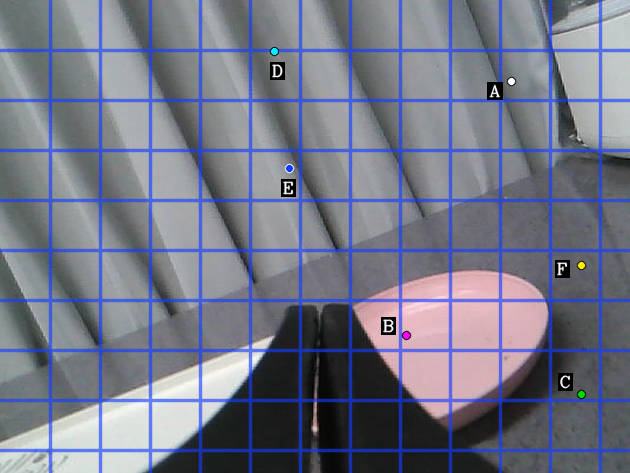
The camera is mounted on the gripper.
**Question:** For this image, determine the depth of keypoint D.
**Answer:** 29.8 in

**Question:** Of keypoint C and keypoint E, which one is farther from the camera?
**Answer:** keypoint E

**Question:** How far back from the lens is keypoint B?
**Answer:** 18.9 in

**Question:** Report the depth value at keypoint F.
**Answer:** 19.2 in

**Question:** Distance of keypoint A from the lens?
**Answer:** 29.7 in

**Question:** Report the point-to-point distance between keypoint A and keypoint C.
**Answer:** 20.4 in

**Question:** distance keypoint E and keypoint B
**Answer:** 14.3 in

